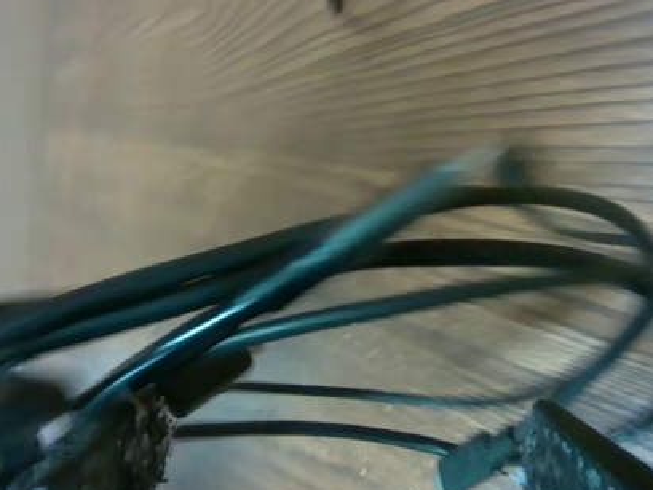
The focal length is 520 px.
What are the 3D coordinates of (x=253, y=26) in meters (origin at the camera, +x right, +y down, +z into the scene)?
(-0.053, -0.159, 0.376)

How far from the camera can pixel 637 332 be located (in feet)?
0.593

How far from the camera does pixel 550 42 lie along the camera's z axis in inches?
8.19

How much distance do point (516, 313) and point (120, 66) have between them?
517mm

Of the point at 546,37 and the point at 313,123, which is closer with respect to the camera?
the point at 546,37

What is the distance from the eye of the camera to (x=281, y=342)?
0.337 meters

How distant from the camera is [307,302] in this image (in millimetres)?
320

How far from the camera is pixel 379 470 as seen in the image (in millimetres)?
272

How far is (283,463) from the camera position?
33.1cm

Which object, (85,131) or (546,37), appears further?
(85,131)

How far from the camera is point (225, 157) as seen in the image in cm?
39.6

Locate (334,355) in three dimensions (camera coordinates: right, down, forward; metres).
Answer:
(0.005, 0.063, 0.300)

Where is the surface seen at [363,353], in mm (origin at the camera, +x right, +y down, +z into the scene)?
(20, 59, 282)

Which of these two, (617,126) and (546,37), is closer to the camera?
(617,126)

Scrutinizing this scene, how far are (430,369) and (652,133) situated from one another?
0.139 m

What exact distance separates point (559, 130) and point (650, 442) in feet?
0.397

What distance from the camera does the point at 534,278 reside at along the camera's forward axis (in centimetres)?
21.1

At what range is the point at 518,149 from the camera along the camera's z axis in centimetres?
21.8

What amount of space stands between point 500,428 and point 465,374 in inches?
1.06

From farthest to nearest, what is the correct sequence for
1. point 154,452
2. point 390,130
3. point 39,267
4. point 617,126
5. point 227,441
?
1. point 39,267
2. point 227,441
3. point 390,130
4. point 617,126
5. point 154,452

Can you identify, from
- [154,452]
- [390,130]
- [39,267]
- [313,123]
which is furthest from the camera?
[39,267]

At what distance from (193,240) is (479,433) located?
282 mm

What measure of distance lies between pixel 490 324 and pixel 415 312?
4.2 centimetres
